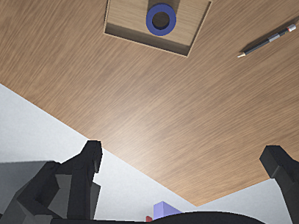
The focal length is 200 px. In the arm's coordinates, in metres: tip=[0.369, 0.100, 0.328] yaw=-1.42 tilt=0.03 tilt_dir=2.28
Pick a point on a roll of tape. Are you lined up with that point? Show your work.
Roll of tape: at (167, 26)
Spot straight below the gripper: (162, 19)
Offset right in the image ≈ 0.011 m
Offset up in the image ≈ -0.008 m
Image right, in the arm's axes = (cos(yaw), sin(yaw)) = (cos(-1.42), sin(-1.42)) = (0.150, -0.989)
Image up, in the arm's axes = (-sin(yaw), cos(yaw)) = (0.989, 0.150)
Move = offset right × image right + offset up × image up = 0.011 × (0.150, -0.989) + (-0.008) × (0.989, 0.150) = (-0.006, -0.012) m
New position = tip + move = (0.369, 0.100) + (-0.006, -0.012) = (0.363, 0.088) m
Distance to move = √((-0.006)² + (-0.012)²) = 0.013 m
Lined up (within 0.02 m)? 0.013 < 0.02, so yes
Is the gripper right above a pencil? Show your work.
Pencil: at (268, 40)
Spot straight below the gripper: (162, 19)
Offset right in the image ≈ 0.203 m
Offset up in the image ≈ -0.033 m
Image right, in the arm's axes = (cos(yaw), sin(yaw)) = (cos(-1.42), sin(-1.42)) = (0.150, -0.989)
Image up, in the arm's axes = (-sin(yaw), cos(yaw)) = (0.989, 0.150)
Move = offset right × image right + offset up × image up = 0.203 × (0.150, -0.989) + (-0.033) × (0.989, 0.150) = (-0.002, -0.206) m
New position = tip + move = (0.369, 0.100) + (-0.002, -0.206) = (0.367, -0.106) m
Distance to move = √((-0.002)² + (-0.206)²) = 0.206 m
Lined up (within 0.02 m)? 0.206 ≥ 0.02, so no
